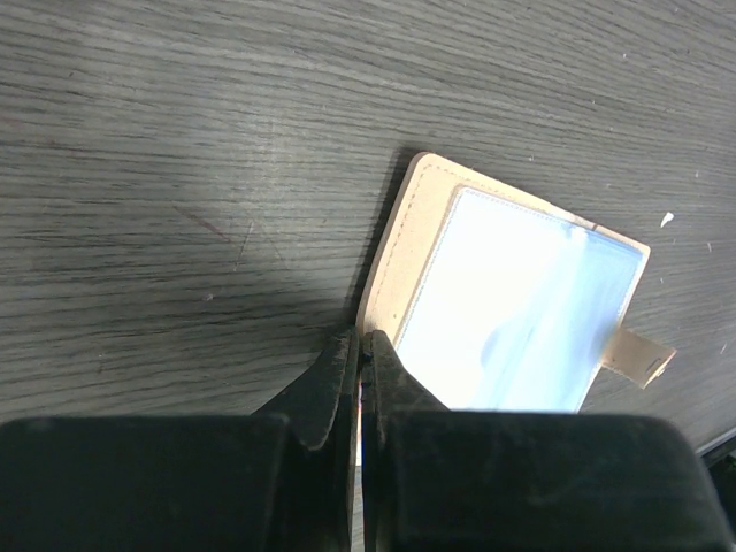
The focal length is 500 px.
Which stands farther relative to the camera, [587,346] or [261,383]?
[587,346]

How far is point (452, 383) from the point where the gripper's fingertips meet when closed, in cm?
5.1

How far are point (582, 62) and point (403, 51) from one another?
0.254 ft

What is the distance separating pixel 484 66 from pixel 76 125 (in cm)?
10.9

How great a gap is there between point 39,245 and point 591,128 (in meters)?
0.18

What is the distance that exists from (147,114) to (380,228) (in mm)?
68

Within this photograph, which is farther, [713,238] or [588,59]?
[713,238]

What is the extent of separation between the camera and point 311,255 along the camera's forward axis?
0.13 m

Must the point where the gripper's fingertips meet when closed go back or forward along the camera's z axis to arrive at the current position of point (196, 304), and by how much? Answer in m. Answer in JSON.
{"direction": "back", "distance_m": 0.029}

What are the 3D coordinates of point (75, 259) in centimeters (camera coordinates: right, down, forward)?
(-6.1, -0.3, 10.2)

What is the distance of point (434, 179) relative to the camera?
0.14 meters

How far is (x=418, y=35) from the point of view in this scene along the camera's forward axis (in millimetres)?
130

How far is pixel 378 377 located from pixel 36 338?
0.237 feet

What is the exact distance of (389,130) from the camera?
135mm

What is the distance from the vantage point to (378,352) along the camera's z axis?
0.386ft

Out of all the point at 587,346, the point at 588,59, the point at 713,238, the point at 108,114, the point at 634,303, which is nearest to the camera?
the point at 108,114

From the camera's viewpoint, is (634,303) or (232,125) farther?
(634,303)

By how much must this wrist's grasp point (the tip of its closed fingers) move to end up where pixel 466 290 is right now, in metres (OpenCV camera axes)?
(0.037, -0.014, 0.020)

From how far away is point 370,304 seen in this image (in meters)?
0.15

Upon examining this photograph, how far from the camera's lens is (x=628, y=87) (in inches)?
7.44

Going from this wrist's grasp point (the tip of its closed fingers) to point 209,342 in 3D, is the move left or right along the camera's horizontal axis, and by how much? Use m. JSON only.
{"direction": "left", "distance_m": 0.037}

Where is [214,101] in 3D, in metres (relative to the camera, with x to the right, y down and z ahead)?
(-0.033, -0.038, 0.107)

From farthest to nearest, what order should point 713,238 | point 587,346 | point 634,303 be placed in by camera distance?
point 713,238 > point 634,303 > point 587,346

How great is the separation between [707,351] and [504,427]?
1.277 feet

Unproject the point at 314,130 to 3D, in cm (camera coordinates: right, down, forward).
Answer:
(-1.3, -3.6, 12.2)

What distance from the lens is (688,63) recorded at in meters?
0.21

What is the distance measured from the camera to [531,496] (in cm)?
3.1
